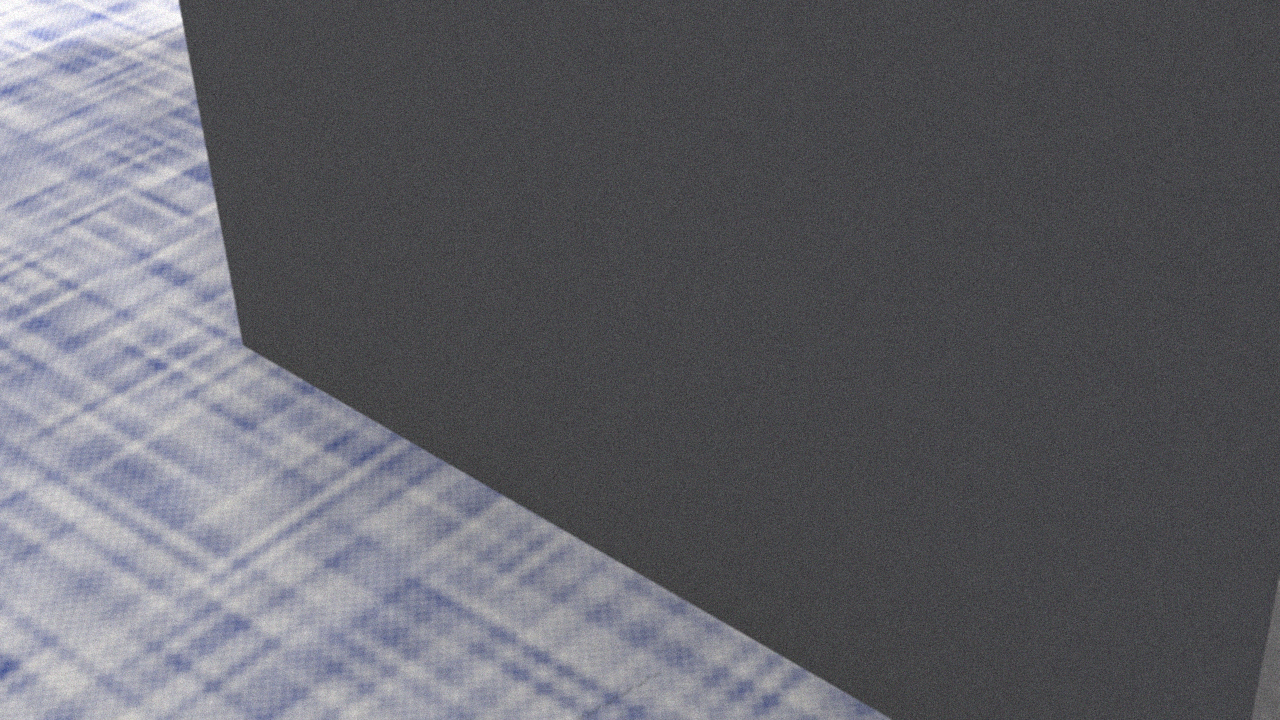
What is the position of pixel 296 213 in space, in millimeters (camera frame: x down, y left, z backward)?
(-32, 75, -421)

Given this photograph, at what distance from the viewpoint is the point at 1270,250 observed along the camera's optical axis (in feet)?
0.83

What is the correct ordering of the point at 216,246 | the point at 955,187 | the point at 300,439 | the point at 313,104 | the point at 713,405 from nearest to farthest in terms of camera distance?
the point at 955,187
the point at 713,405
the point at 313,104
the point at 300,439
the point at 216,246

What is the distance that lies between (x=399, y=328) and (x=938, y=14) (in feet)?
0.57

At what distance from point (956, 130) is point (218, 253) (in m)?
0.27

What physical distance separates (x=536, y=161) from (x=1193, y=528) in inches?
5.40

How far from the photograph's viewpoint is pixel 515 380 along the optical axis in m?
0.39

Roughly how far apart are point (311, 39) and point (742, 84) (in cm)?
11.6

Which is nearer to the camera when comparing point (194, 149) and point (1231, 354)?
point (1231, 354)

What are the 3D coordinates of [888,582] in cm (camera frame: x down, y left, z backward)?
(3.9, -4.4, -33.8)

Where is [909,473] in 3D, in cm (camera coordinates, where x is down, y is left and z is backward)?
(1.9, -4.5, -32.2)

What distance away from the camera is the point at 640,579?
390 mm

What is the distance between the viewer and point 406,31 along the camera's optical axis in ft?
1.19

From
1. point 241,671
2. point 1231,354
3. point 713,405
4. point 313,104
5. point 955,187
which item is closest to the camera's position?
point 1231,354

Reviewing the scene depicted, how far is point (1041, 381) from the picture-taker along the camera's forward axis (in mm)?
292

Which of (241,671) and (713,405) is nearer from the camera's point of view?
(713,405)

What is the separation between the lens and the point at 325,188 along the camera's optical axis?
40.8 centimetres

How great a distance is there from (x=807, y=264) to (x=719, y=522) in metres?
0.07

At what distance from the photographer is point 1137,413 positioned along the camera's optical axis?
11.08 inches

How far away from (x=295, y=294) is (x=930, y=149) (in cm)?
19.5

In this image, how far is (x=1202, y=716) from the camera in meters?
0.30

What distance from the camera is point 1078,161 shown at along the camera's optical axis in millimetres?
268
